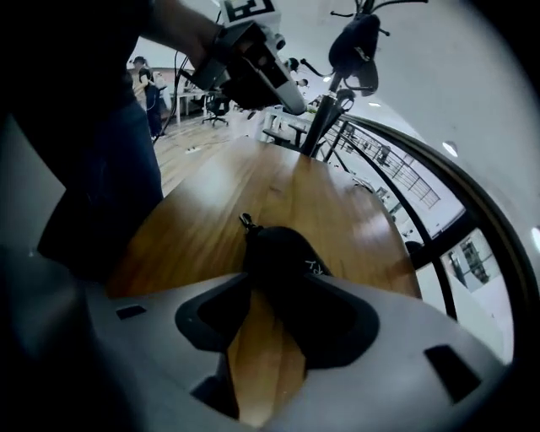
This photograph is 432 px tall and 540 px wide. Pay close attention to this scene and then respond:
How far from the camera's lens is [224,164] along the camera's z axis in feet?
0.959

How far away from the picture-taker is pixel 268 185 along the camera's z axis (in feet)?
0.895

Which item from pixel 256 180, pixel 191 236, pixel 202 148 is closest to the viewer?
pixel 191 236

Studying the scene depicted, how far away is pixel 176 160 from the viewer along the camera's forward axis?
4.760 ft

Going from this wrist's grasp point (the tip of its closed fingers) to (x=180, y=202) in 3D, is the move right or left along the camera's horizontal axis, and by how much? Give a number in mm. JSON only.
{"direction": "left", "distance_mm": 150}

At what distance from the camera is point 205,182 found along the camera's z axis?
232 mm

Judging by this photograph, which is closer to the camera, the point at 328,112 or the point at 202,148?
the point at 328,112

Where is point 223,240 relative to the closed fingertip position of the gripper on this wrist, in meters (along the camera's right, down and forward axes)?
(-0.063, -0.013, 0.060)

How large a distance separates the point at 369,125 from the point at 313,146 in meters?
0.610

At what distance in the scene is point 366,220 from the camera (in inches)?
11.31

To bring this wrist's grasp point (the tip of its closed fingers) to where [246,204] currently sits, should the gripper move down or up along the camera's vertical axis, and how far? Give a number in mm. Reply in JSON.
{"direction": "up", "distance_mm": 64}

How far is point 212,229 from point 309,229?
6.21 inches

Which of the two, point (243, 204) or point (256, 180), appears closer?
point (243, 204)

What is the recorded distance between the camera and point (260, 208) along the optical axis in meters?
0.221

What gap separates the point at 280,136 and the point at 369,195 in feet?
2.722

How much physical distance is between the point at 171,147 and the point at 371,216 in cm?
264.0

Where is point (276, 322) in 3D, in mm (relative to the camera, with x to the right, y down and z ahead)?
(3, 123, 114)

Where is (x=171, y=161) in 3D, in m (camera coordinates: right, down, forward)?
(-1.408, -0.684, 1.416)

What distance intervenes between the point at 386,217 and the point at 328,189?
0.238m

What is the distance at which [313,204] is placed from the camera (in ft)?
0.876

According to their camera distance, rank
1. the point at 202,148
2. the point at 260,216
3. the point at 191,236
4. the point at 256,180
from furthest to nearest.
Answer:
the point at 202,148, the point at 256,180, the point at 260,216, the point at 191,236

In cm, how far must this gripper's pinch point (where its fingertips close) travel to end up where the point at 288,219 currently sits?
12.4

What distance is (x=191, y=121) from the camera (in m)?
2.740

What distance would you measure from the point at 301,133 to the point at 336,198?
56.10 inches

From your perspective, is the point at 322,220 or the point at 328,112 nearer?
the point at 322,220

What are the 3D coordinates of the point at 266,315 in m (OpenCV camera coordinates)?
(-0.008, 0.116, 0.117)

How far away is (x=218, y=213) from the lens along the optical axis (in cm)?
19.3
